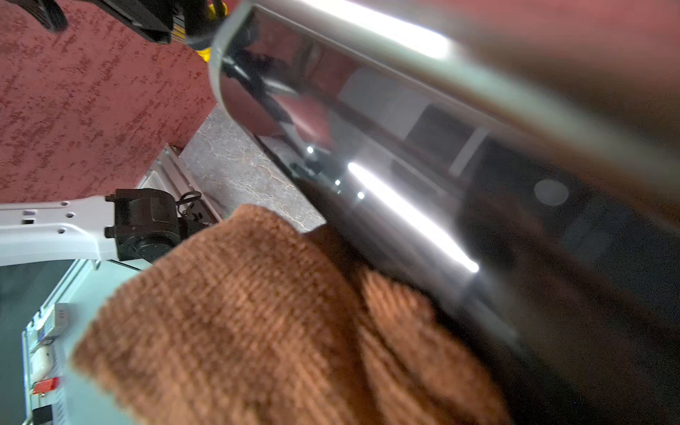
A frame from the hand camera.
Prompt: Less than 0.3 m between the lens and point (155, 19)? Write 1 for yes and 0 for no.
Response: 1

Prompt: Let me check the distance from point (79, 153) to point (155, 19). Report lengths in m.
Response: Roughly 0.549 m

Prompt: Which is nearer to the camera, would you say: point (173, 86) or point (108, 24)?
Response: Point (108, 24)

